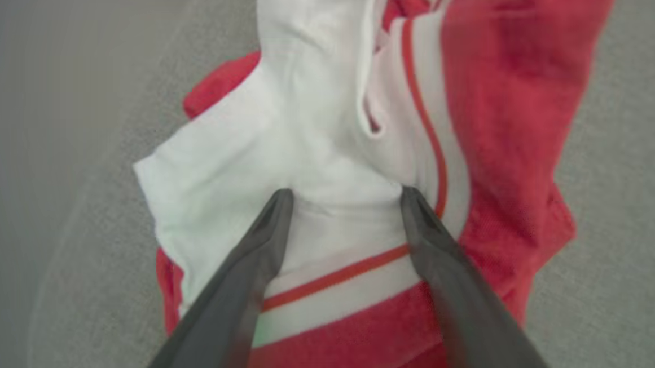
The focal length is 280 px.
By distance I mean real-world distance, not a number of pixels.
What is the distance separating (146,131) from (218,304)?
112 mm

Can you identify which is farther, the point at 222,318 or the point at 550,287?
the point at 550,287

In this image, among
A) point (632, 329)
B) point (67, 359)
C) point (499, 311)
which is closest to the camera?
point (499, 311)

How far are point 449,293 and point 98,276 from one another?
0.160 metres

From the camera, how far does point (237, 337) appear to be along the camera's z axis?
63mm

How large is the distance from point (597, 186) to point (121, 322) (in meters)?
0.231

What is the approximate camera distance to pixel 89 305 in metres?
0.134

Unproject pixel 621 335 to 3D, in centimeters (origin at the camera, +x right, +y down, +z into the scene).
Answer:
(13.0, 6.7, 11.1)

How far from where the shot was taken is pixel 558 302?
0.372 ft

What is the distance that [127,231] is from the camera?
0.136m

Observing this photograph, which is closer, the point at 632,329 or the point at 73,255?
the point at 632,329

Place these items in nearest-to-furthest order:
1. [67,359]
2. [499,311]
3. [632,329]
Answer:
[499,311] < [632,329] < [67,359]

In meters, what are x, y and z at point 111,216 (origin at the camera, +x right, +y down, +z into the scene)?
(-0.107, 0.016, 0.138)

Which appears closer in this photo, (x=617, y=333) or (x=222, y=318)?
(x=222, y=318)

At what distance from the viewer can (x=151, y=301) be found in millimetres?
131

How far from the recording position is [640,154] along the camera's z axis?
118 mm

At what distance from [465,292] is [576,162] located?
0.104 metres

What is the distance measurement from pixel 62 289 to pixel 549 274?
9.08 inches

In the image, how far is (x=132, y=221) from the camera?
5.36 inches

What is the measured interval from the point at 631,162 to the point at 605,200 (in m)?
0.024

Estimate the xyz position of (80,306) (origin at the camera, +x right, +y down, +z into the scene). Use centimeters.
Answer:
(-12.2, 6.1, 13.5)

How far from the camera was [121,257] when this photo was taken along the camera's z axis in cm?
13.5

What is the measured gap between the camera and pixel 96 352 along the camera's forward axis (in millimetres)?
131
